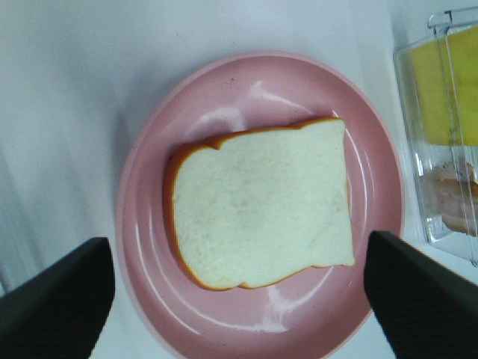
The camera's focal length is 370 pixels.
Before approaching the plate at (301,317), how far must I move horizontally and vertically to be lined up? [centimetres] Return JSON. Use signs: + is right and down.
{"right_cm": 4.9, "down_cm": 13.1}

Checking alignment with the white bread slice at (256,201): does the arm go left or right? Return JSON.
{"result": "right"}

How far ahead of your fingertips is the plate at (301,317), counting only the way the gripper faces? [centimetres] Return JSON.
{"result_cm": 11.3}

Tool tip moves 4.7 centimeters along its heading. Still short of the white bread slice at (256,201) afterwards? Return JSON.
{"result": true}

